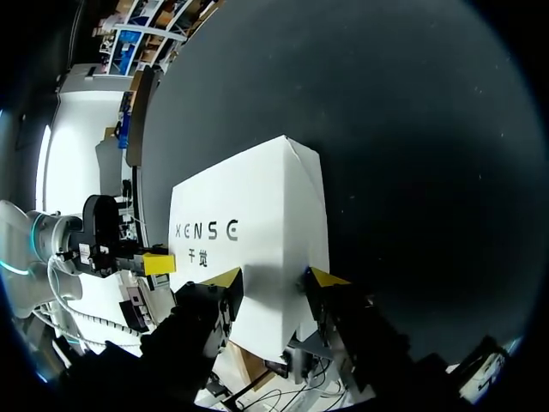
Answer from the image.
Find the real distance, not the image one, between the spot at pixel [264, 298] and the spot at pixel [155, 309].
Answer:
317.5 cm
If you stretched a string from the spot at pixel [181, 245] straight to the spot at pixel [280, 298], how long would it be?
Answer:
14.3 cm
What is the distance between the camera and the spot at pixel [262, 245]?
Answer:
10.6 cm
